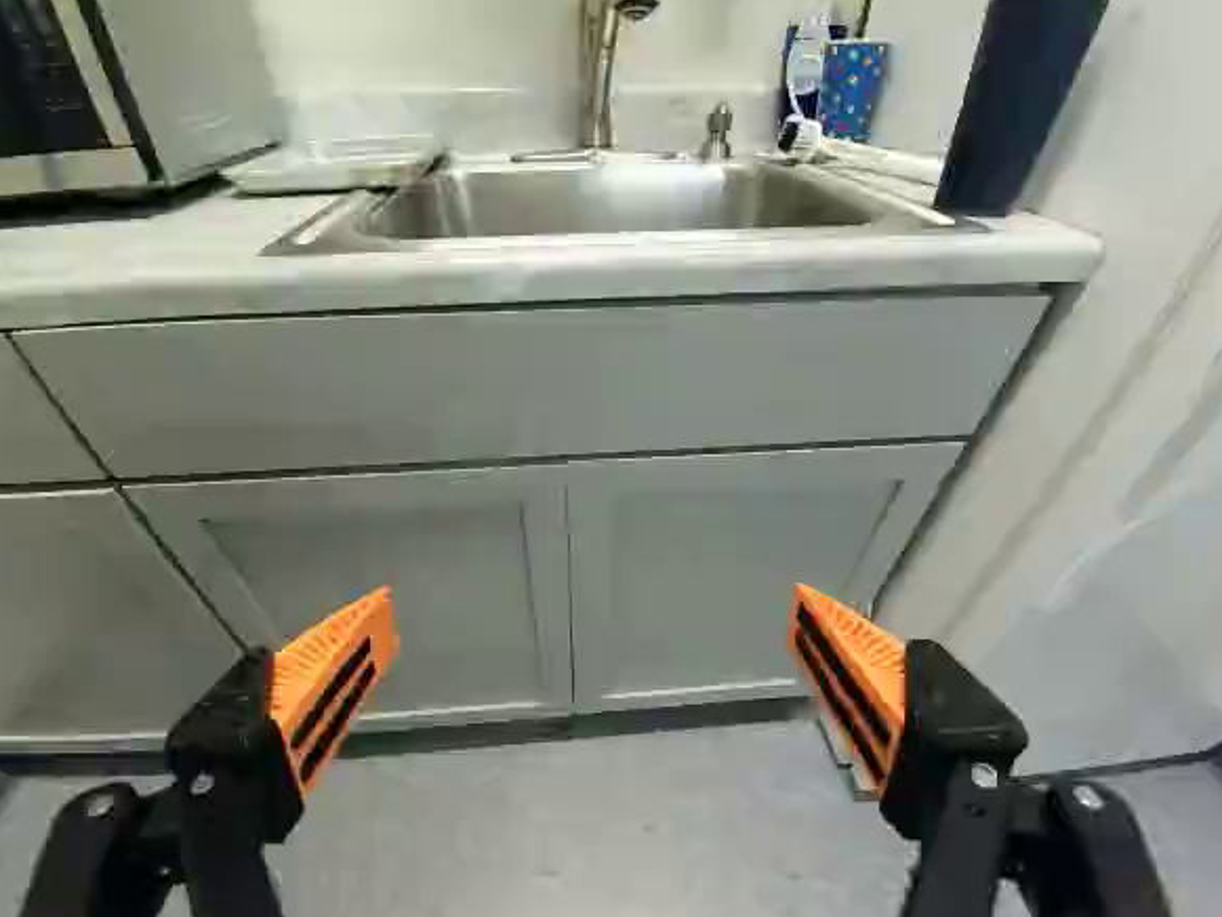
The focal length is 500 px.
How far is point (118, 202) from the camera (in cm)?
56.6
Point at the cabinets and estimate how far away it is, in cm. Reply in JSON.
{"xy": [377, 560], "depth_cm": 59.1}
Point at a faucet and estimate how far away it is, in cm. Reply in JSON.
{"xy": [598, 62], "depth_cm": 69.2}
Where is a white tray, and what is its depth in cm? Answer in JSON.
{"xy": [324, 173], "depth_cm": 59.4}
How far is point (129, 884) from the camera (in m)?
0.099
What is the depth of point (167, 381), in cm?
43.2
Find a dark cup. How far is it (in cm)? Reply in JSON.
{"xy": [1023, 108], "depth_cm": 41.7}
